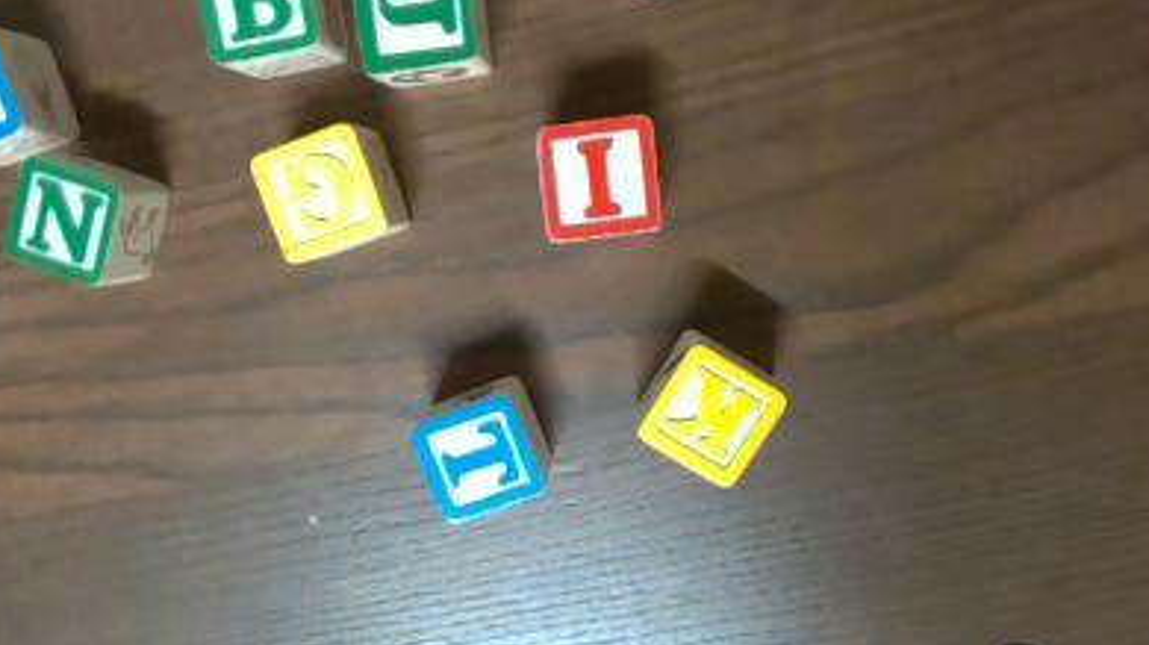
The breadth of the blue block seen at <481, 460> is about 3.3 centimetres.
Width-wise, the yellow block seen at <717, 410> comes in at 3.2 centimetres.
